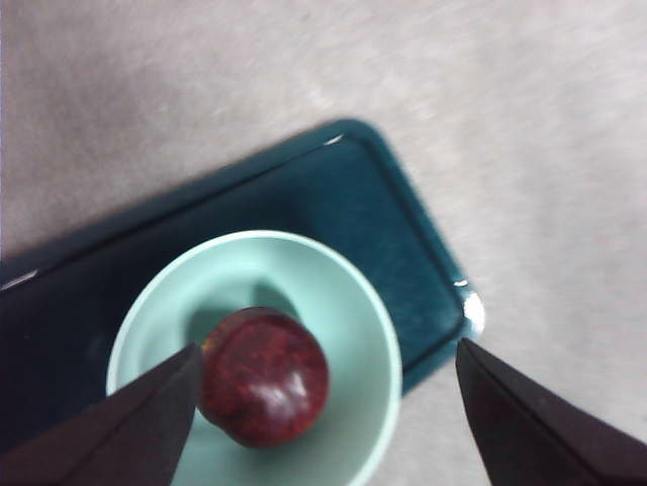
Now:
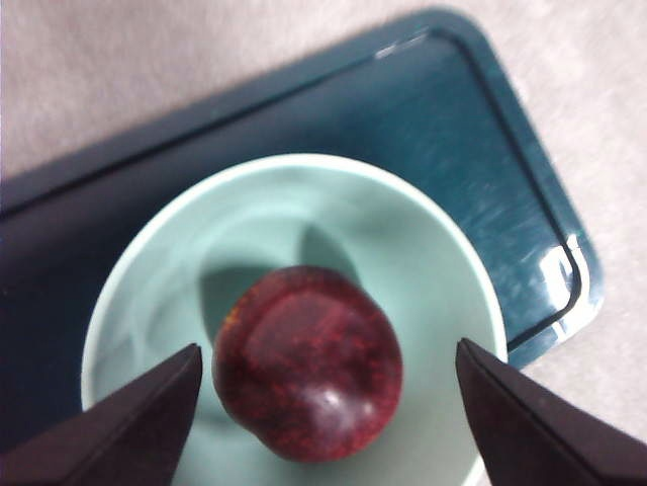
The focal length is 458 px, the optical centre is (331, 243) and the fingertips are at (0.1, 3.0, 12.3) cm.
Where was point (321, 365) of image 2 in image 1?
[271, 371]
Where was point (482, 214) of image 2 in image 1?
[389, 265]
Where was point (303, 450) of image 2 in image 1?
[260, 433]
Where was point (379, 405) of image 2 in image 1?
[313, 399]
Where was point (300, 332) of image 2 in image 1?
[256, 350]
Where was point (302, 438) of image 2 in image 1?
[259, 424]
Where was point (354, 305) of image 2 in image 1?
[293, 331]
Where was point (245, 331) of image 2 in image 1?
[218, 352]
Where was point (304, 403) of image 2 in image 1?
[261, 398]
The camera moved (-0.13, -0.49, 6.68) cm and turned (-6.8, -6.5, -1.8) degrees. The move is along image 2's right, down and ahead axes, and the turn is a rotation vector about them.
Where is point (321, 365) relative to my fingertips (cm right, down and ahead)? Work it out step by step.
Match in image 1: (271, 371)
Lens distortion: small
Corrected for the turn = (271, 371) rotated by (6.8, 6.5, 1.8) degrees = (321, 312)
Shift in y = 312 - 365 = -53 px
Pixels from centre = 312 - 243 = 69 px
Depth = (focal length · move down - pixels from centre · move ahead) / shift = (458 · (-0.49) - 69 · 6.68) / (-53) = (-224.42 - 460.92) / (-53) = -685.34 / (-53) = 12.9 cm
Right of the camera = (x - centre x) · depth / focal length = (321 - 331) · 12.9 / 458 = -0.3 cm
Down from the camera = (y - centre y) · depth / focal length = (365 - 243) · 12.9 / 458 = 3.4 cm
From the fingertips = (right, down, depth) - fingertips = (-0.3, 3.4, 12.9) - (0.1, 3.0, 12.3) = (-0.4, 0.4, 0.6) cm
Between the fingers? yes
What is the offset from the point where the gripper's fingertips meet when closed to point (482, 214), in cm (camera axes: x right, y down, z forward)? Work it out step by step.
Match in image 1: (389, 265)
Lens distortion: small
Corrected for the turn = (389, 265) rotated by (6.8, 6.5, 1.8) degrees = (443, 213)
Shift in x = 443 - 482 = -39 px
Pixels from centre = 443 - 331 = 112 px
Depth = (focal length · move right - pixels from centre · move ahead) / shift = (458 · (-0.13) - 112 · 6.68) / (-39) = (-59.54 - 748.16) / (-39) = -807.7 / (-39) = 20.7 cm
Right of the camera = (x - centre x) · depth / focal length = (482 - 331) · 20.7 / 458 = 6.8 cm
Down from the camera = (y - centre y) · depth / focal length = (214 - 243) · 20.7 / 458 = -1.3 cm
From the fingertips = (right, down, depth) - fingertips = (6.8, -1.3, 20.7) - (0.1, 3.0, 12.3) = (6.7, -4.3, 8.4) cm
Between the fingers? no
